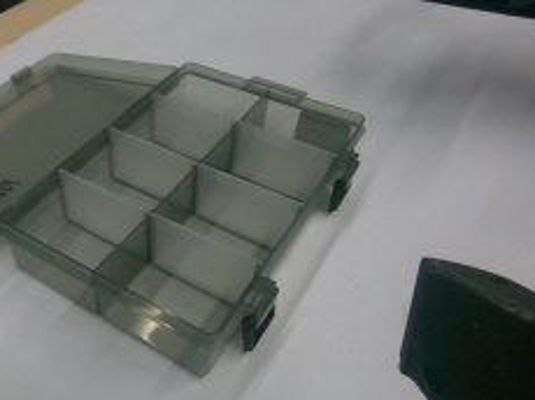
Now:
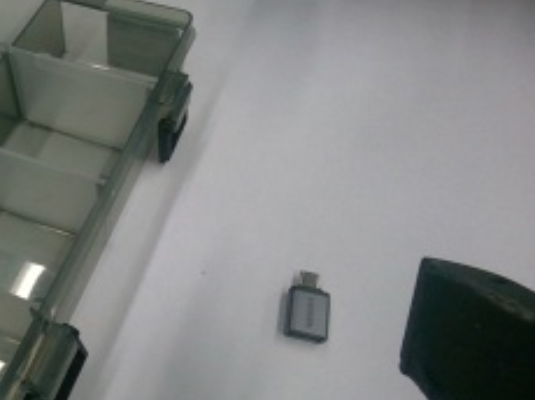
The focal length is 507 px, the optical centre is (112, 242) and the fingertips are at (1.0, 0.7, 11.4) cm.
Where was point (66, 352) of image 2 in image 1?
[269, 301]
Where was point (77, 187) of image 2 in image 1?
[282, 207]
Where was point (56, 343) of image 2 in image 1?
[266, 292]
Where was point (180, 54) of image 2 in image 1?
[353, 141]
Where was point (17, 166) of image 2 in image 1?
[241, 191]
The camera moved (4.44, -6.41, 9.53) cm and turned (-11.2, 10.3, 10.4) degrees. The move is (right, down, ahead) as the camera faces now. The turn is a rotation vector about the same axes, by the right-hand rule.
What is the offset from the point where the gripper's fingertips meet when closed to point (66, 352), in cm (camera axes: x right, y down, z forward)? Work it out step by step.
Same point in image 1: (269, 301)
Lens distortion: small
Corrected for the turn = (269, 301) rotated by (11.2, -10.3, -10.4) degrees = (173, 181)
Parallax in y = 181 - 352 = -171 px
Pixels from centre = 181 - 242 = -61 px
Depth = (focal length × move down - pixels from centre × move ahead) / parallax = (507 × (-6.41) - (-61) × 9.53) / (-171) = (-3249.87 - (-581.33)) / (-171) = -2668.54 / (-171) = 15.6 cm
Right of the camera = (x - centre x) × depth / focal length = (66 - 112) × 15.6 / 507 = -1.4 cm
Down from the camera = (y - centre y) × depth / focal length = (352 - 242) × 15.6 / 507 = 3.4 cm
From the fingertips = (right, down, depth) - fingertips = (-1.4, 3.4, 15.6) - (1.0, 0.7, 11.4) = (-2.4, 2.7, 4.2) cm
Between the fingers? no
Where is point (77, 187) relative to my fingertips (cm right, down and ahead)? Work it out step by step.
Same point in image 1: (282, 207)
Lens distortion: small
Corrected for the turn = (282, 207) rotated by (11.2, -10.3, -10.4) degrees = (172, 86)
Parallax in y = 86 - 187 = -101 px
Pixels from centre = 86 - 242 = -156 px
Depth = (focal length × move down - pixels from centre × move ahead) / parallax = (507 × (-6.41) - (-156) × 9.53) / (-101) = (-3249.87 - (-1486.68)) / (-101) = -1763.19 / (-101) = 17.5 cm
Right of the camera = (x - centre x) × depth / focal length = (77 - 112) × 17.5 / 507 = -1.2 cm
Down from the camera = (y - centre y) × depth / focal length = (187 - 242) × 17.5 / 507 = -1.9 cm
From the fingertips = (right, down, depth) - fingertips = (-1.2, -1.9, 17.5) - (1.0, 0.7, 11.4) = (-2.2, -2.6, 6.1) cm
Between the fingers? no
